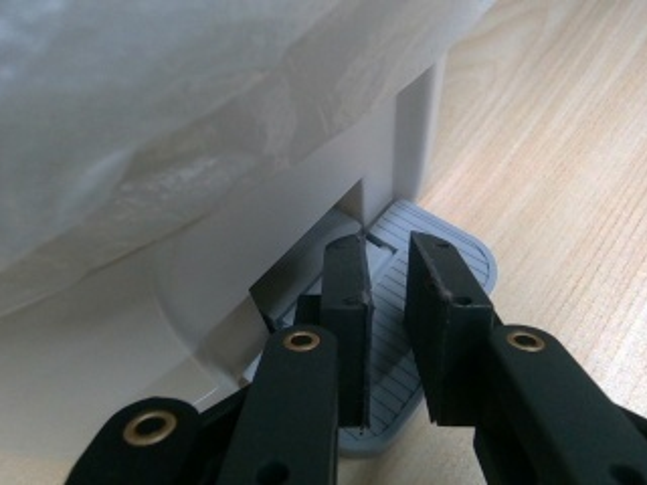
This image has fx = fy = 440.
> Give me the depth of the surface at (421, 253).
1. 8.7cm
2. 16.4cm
1. 8.7cm
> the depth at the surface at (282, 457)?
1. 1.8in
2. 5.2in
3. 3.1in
1. 1.8in
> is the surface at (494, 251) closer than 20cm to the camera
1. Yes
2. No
1. Yes
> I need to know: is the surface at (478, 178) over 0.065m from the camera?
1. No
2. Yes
2. Yes
